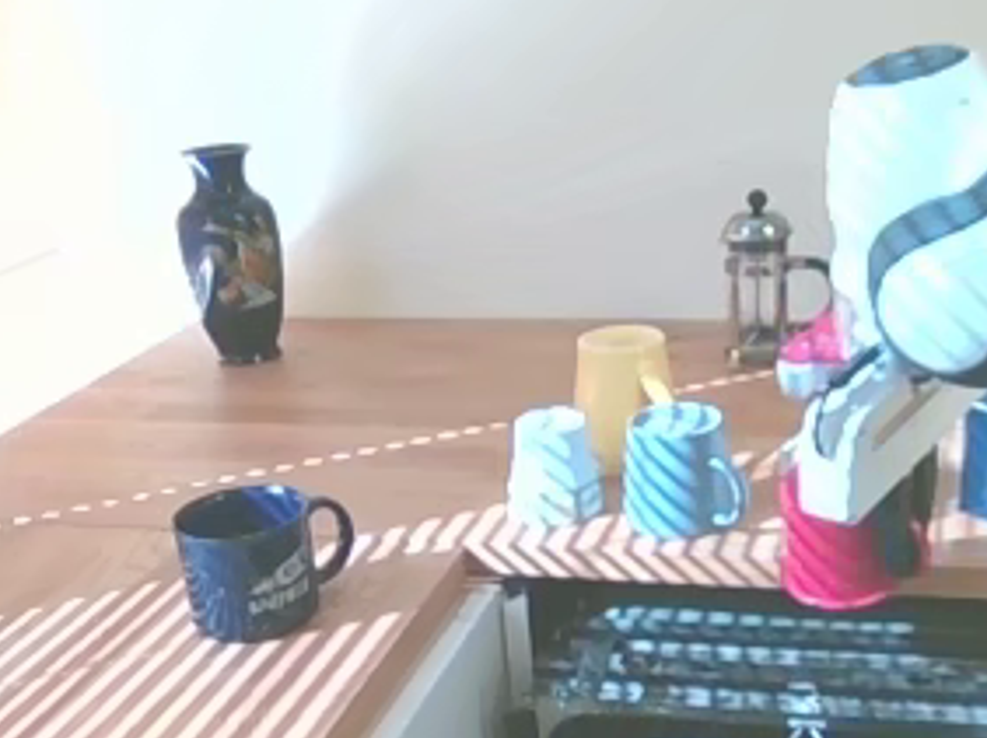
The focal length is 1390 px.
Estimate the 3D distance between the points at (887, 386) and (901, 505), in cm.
11.0
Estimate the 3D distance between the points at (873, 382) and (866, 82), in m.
0.175
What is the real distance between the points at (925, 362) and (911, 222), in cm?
7.0
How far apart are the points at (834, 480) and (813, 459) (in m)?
0.018
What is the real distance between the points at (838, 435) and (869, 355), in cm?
5.5
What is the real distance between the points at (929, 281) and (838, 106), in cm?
15.5
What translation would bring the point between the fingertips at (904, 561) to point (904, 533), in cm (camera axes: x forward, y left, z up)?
-3.5, 0.9, 2.0
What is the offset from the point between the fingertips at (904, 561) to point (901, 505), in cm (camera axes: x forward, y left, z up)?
-5.2, 1.6, 3.9
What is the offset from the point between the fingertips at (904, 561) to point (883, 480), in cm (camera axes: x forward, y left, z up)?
-10.3, 3.9, 5.4
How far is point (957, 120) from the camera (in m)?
0.739
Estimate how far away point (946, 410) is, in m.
0.895
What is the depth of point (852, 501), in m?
0.833
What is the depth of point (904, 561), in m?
0.945
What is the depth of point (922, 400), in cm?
87.0
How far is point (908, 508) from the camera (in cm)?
91.3
